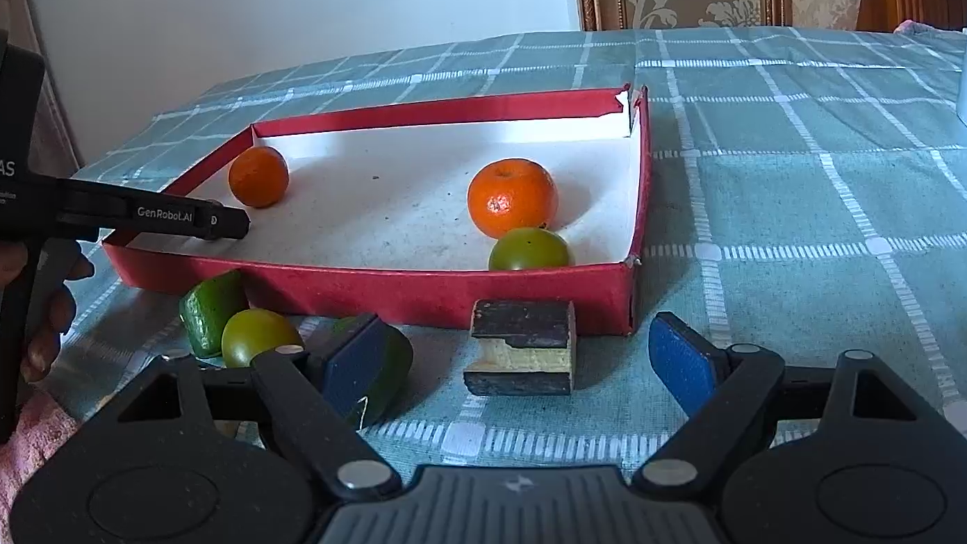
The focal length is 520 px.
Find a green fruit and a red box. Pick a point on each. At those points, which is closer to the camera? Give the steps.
Green fruit: at (529, 246), depth: about 20.2 cm
Red box: at (343, 243), depth: about 28.1 cm
Depths: 20.2 < 28.1
Closer: green fruit
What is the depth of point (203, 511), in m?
0.043
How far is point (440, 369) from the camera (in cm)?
19.2
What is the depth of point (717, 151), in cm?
31.9
